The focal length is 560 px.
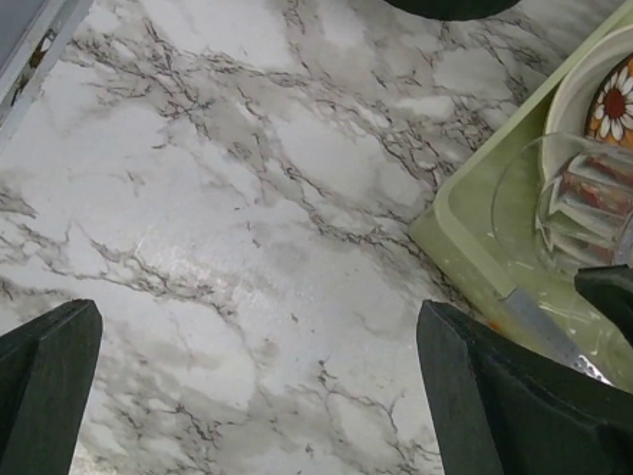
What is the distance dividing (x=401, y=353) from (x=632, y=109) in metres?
0.234

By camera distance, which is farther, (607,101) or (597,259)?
(607,101)

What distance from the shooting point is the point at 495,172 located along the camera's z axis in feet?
1.315

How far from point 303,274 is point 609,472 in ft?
1.005

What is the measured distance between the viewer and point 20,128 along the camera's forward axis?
1.183 ft

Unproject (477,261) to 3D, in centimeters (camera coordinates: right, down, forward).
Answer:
(8.4, 1.3, 29.9)

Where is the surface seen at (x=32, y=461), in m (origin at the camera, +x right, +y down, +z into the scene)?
(-0.055, 0.043, 0.105)

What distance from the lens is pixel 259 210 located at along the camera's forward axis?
0.373 metres

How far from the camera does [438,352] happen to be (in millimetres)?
134

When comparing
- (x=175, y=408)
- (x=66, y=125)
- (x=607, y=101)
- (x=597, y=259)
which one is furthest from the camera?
(x=607, y=101)

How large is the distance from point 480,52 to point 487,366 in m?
0.366

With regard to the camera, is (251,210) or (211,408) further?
(251,210)

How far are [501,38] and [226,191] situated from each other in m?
0.236

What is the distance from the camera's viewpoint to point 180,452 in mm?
336

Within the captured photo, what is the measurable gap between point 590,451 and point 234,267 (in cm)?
30.6

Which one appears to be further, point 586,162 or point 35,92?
point 35,92

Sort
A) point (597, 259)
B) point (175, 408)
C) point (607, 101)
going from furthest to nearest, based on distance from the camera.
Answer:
1. point (607, 101)
2. point (175, 408)
3. point (597, 259)

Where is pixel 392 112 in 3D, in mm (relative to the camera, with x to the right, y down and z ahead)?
(53, -88, 401)

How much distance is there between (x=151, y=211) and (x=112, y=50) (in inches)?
4.63

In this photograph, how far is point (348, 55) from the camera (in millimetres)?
405

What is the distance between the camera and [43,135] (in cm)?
36.1

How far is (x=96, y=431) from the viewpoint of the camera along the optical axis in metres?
0.331

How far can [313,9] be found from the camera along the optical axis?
1.338ft
